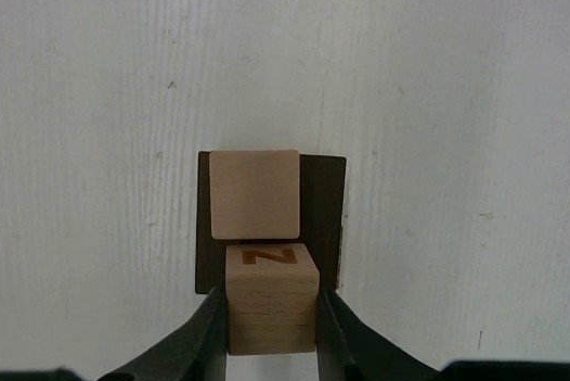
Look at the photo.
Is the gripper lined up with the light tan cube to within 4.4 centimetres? Yes
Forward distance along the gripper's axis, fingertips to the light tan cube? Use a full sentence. In the pointing direction, the distance still to close between the jaws and the light tan cube is 2.1 centimetres.
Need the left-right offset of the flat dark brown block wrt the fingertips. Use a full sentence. Centering the tool tip on the flat dark brown block calls for a sideways translation of 2.0 centimetres right.
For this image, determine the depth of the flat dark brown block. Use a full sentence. The flat dark brown block has a depth from the camera of 17.3 centimetres.
